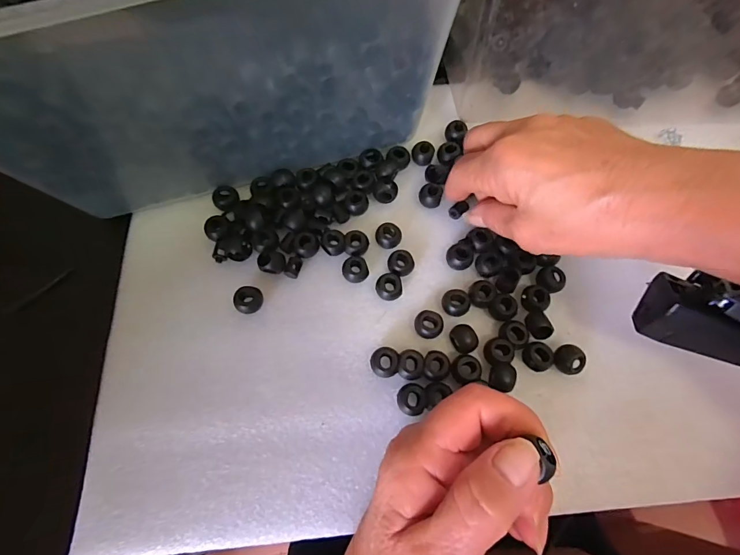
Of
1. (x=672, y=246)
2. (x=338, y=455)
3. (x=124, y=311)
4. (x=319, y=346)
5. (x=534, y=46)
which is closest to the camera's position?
(x=672, y=246)

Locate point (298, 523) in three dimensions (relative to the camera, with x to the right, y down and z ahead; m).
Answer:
(-0.042, 0.143, 0.222)

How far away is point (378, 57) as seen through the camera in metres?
0.228

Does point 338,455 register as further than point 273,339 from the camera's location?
No

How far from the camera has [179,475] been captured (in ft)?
0.766

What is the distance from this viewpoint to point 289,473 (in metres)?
0.229

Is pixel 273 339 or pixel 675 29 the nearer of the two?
pixel 273 339

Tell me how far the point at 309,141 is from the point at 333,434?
204mm

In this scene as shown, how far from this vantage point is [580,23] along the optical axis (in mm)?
362

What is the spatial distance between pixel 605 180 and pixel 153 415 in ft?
0.975

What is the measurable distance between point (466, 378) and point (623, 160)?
0.147 metres

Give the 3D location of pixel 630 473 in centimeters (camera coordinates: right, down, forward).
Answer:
(16.0, 12.0, 23.4)

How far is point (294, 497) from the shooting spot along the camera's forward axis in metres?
0.226

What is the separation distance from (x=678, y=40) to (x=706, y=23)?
2.46 inches

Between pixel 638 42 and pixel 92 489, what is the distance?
1.884 feet

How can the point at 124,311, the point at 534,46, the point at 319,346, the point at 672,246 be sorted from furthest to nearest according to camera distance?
the point at 534,46 > the point at 124,311 > the point at 319,346 > the point at 672,246

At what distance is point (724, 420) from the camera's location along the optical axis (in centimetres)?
25.3

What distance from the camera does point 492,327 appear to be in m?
0.265

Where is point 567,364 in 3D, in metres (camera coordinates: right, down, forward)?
(0.127, 0.056, 0.245)

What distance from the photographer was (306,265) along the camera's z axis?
11.08 inches

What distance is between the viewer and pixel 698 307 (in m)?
0.199

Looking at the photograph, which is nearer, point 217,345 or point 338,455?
point 338,455

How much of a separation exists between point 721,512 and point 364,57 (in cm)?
171.3
